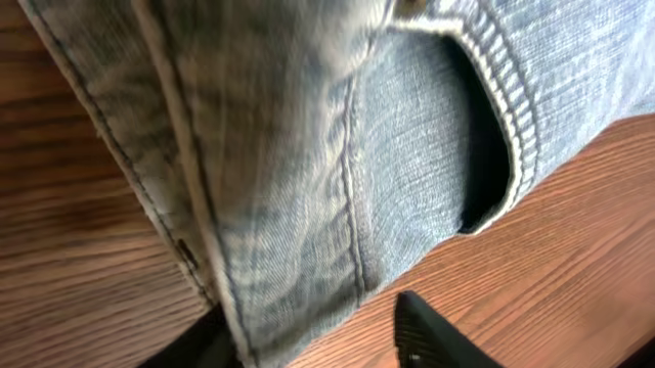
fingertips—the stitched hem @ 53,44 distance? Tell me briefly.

The stitched hem @ 53,44 is 0.099 m away.

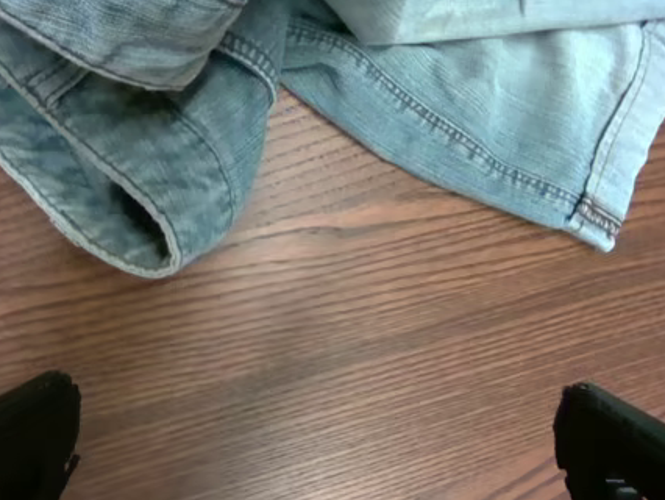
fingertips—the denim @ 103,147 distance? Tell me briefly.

The denim @ 103,147 is 0.141 m away.

